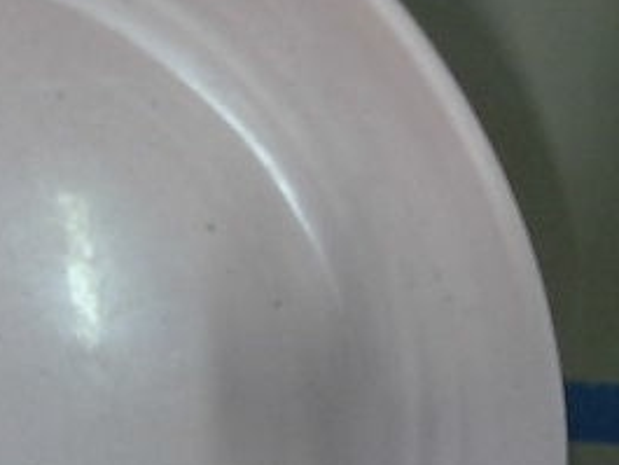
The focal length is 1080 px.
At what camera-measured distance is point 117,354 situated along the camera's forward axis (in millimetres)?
167

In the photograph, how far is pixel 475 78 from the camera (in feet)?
0.535

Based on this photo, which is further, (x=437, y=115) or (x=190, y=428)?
(x=190, y=428)

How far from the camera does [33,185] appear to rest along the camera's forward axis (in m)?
0.163

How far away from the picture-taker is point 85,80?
0.523 ft

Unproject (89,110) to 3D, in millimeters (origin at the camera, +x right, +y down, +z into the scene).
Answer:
(-32, -18, 160)

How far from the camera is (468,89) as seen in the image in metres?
0.163

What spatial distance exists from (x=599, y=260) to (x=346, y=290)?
4.0 centimetres

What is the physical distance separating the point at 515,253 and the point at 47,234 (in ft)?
0.228

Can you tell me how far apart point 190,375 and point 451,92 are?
60 millimetres

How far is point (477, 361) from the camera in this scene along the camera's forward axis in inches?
6.03

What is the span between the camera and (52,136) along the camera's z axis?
0.530 feet

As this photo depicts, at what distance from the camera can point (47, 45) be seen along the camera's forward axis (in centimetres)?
15.9

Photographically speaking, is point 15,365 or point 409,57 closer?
point 409,57

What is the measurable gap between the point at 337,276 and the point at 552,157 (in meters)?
0.038

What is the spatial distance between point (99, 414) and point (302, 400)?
0.031m

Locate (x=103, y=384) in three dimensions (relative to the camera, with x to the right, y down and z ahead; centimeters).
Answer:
(-3.1, 2.3, 16.8)

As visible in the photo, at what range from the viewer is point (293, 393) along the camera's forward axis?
166 millimetres

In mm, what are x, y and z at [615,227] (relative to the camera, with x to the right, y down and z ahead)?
(47, -1, 166)

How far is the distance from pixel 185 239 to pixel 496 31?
0.056 meters
